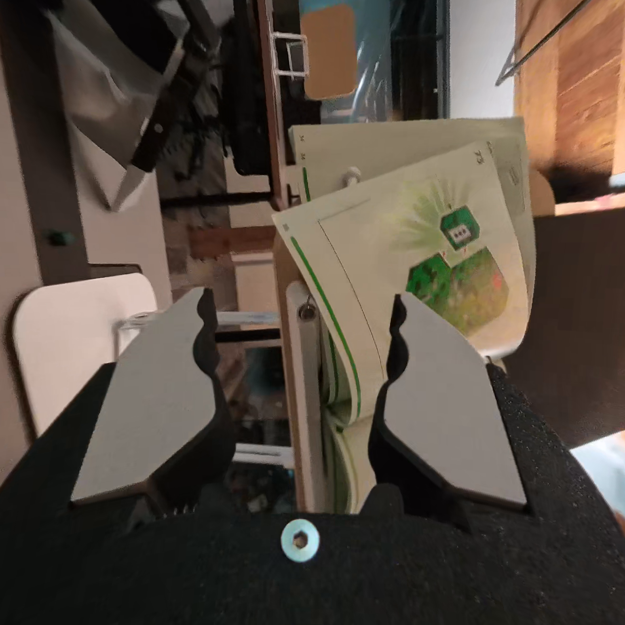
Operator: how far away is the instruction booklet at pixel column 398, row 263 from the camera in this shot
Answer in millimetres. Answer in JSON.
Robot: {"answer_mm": 189}
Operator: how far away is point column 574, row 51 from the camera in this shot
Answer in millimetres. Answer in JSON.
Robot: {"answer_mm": 3103}
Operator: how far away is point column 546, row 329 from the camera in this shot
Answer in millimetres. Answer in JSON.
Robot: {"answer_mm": 307}
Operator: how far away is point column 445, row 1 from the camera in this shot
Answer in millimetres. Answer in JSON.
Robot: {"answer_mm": 3350}
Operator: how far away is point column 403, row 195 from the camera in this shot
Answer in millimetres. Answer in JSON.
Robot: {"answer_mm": 197}
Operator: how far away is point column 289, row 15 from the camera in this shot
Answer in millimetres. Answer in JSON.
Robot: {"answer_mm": 3455}
